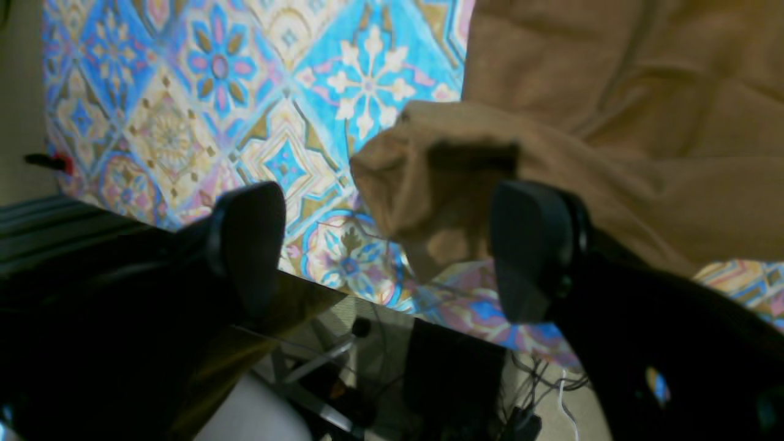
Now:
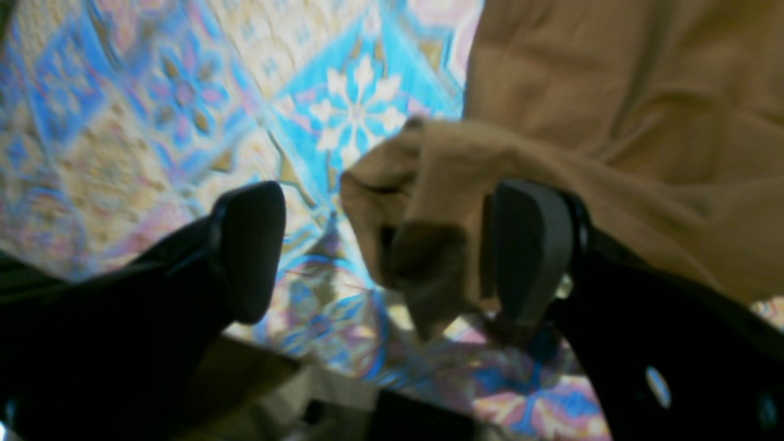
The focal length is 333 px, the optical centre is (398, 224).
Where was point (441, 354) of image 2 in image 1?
[445, 289]
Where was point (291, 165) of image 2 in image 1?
[316, 132]
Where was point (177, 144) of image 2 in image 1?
[219, 114]
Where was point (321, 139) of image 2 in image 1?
[340, 109]
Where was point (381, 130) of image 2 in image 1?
[391, 101]
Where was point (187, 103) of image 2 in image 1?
[222, 75]
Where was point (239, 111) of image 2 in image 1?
[267, 83]
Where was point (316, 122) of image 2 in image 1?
[334, 93]
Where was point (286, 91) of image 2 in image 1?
[306, 63]
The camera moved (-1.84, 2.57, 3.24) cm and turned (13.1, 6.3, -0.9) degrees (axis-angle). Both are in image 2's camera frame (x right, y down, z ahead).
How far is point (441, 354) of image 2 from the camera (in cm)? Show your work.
Same point in image 1: (445, 289)
Lens distortion: small
With the camera's turn undone = (445, 289) rotated by (-13.1, -6.3, 0.9) degrees = (408, 373)
Shift in x = 408 - 441 = -33 px
Pixels from centre = 408 - 398 = 10 px
Depth = (focal length * move right - pixels from centre * move ahead) / shift = (333 * (-1.84) - 10 * 3.24) / (-33) = (-612.72 - 32.4) / (-33) = -645.12 / (-33) = 19.5 cm
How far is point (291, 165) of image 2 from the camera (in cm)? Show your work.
Same point in image 1: (316, 132)
Lens distortion: small
With the camera's turn undone = (316, 132) rotated by (-13.1, -6.3, 0.9) degrees = (280, 207)
Shift in y = 207 - 165 = 42 px
Pixels from centre = 207 - 224 = -17 px
Depth = (focal length * move down - pixels from centre * move ahead) / shift = (333 * 2.57 - (-17) * 3.24) / 42 = (855.81 - (-55.08)) / 42 = 910.89 / 42 = 21.7 cm
